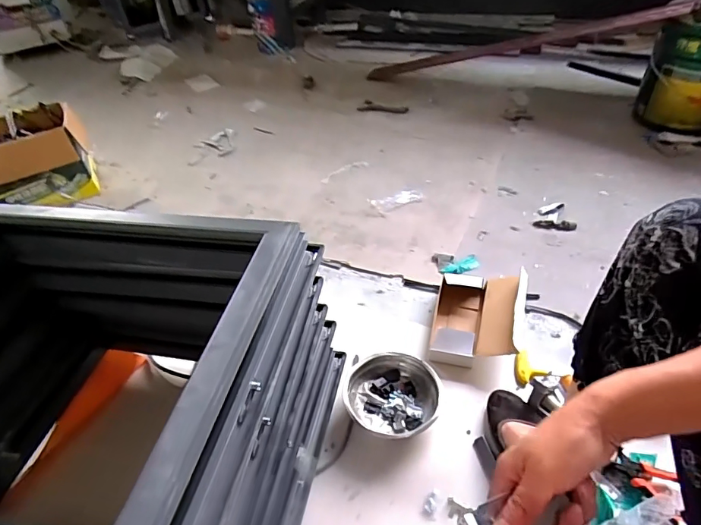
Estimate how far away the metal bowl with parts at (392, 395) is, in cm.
89.0
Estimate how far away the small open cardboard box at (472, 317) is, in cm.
100.0
